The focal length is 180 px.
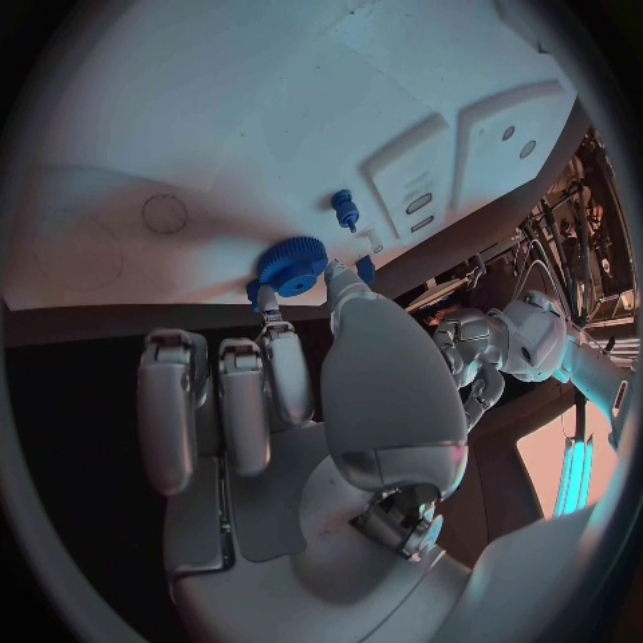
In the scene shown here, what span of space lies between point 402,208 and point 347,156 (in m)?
0.066

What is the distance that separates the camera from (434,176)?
94 mm

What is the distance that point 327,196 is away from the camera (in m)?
0.101

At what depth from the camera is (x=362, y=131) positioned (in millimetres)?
66

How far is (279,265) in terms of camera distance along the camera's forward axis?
12.9 centimetres

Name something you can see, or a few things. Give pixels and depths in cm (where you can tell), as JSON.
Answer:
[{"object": "gear", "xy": [288, 263], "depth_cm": 13.0}, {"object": "board", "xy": [202, 121]}, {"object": "small blue peg", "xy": [346, 206], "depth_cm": 10.0}]

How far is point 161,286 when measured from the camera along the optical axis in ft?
0.339

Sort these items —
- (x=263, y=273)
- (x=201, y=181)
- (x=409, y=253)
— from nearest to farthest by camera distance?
(x=201, y=181)
(x=263, y=273)
(x=409, y=253)

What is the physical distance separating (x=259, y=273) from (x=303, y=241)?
4.0cm

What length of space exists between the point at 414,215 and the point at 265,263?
0.421ft

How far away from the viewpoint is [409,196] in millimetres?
108

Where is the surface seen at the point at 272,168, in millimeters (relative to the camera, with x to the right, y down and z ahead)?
(-21, -58, 71)

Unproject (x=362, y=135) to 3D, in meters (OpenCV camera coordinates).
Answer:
(0.022, -0.072, 0.068)

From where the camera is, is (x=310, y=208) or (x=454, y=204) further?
(x=454, y=204)

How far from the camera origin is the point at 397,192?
0.336ft

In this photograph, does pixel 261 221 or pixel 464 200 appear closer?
pixel 261 221

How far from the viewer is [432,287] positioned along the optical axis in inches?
54.66

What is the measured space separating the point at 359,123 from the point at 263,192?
5.5 cm
